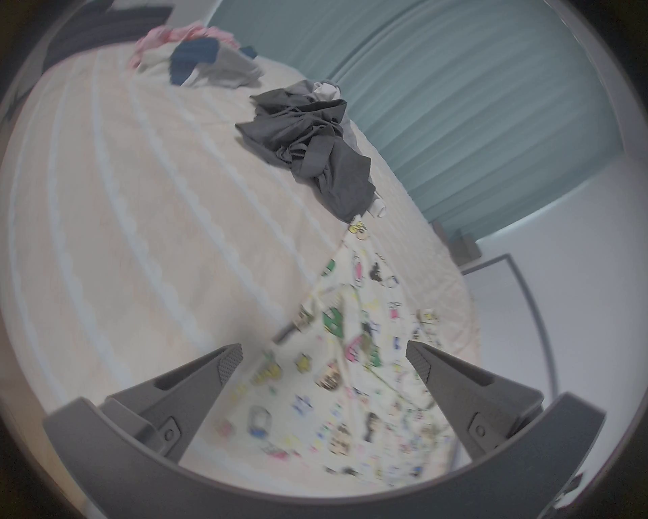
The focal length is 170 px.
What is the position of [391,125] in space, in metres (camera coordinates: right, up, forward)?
(0.485, 0.953, 1.009)

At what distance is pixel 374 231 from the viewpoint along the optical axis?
1.440 ft

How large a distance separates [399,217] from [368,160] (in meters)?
0.383

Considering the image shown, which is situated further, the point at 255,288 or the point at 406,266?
the point at 406,266

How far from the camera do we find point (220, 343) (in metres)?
0.141

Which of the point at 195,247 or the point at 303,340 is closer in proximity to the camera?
the point at 195,247

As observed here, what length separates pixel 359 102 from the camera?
97.3 centimetres

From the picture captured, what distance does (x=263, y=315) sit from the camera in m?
0.181

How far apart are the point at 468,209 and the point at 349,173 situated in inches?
59.01

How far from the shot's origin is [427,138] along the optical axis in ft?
3.186

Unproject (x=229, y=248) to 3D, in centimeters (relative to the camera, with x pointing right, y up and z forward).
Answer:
(-10.6, 1.2, 18.3)

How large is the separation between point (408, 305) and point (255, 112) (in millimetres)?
598

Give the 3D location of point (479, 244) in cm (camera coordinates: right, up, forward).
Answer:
(136.6, 13.5, 121.5)

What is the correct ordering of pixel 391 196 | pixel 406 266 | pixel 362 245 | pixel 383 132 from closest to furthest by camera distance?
pixel 362 245, pixel 406 266, pixel 391 196, pixel 383 132

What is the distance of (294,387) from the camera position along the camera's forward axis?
16.5 cm

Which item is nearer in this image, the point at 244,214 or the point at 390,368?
the point at 244,214

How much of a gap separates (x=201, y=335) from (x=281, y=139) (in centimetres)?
31.8

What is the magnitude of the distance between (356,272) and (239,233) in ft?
0.653

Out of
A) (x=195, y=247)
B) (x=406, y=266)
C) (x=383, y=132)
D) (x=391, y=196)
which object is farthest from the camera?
(x=383, y=132)

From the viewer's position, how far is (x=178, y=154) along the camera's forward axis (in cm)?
17.0

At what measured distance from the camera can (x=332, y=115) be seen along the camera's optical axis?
0.290 m

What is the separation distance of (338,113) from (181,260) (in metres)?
0.380

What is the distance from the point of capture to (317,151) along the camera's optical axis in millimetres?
284
